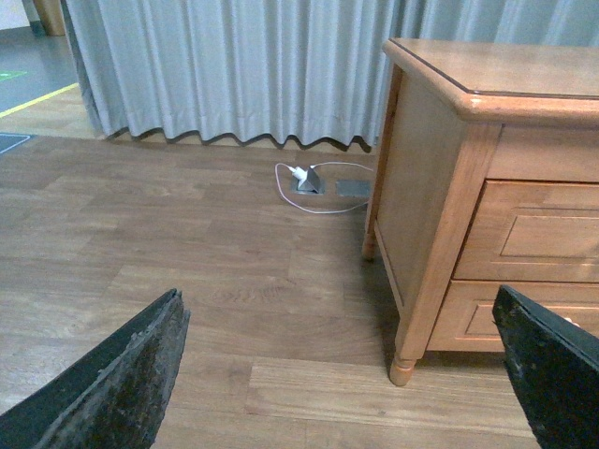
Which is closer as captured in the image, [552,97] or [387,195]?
[552,97]

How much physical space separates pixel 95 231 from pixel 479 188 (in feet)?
3.27

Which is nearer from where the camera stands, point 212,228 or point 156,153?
point 212,228

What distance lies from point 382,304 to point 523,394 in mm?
780

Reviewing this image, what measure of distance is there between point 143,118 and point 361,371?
1.36 m

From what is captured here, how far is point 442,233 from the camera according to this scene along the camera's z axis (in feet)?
1.49

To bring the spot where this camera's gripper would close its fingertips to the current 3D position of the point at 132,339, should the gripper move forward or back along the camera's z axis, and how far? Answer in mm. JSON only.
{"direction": "back", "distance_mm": 25}

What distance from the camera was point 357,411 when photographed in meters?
0.63

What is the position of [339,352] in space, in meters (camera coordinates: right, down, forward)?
(0.078, 0.238, 0.729)

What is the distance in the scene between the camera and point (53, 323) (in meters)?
0.77

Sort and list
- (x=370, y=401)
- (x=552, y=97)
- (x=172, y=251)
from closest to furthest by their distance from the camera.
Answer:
(x=552, y=97), (x=370, y=401), (x=172, y=251)

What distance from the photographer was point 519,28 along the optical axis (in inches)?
46.95

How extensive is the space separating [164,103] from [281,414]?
1.29 m

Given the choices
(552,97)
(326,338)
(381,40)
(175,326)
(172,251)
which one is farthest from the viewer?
(381,40)

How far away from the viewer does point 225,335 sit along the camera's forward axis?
2.493 ft

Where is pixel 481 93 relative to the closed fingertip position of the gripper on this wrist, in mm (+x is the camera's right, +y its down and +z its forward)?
(167, -152, 258)

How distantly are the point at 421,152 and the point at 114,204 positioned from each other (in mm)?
991

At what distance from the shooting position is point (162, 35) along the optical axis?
1355 millimetres

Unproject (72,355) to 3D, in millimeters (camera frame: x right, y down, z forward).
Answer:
(-433, 240, 707)

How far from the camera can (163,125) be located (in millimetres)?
1544

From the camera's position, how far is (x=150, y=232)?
1.05 meters

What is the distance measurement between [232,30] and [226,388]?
1222 millimetres

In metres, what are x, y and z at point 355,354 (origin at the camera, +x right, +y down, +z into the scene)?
(0.109, 0.242, 0.727)

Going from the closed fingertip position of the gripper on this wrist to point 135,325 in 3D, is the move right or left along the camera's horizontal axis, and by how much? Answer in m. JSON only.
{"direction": "left", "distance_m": 0.046}

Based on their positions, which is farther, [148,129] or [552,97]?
[148,129]

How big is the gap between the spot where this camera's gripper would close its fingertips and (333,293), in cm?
78.3

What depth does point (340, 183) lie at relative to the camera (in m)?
1.33
